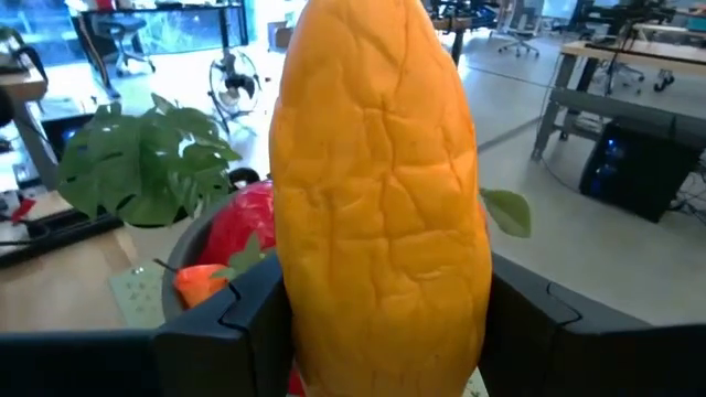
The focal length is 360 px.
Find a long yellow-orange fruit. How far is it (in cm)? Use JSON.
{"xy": [383, 247], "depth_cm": 7.0}
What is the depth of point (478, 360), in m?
0.084
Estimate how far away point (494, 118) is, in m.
3.586
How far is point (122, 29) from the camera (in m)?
4.047
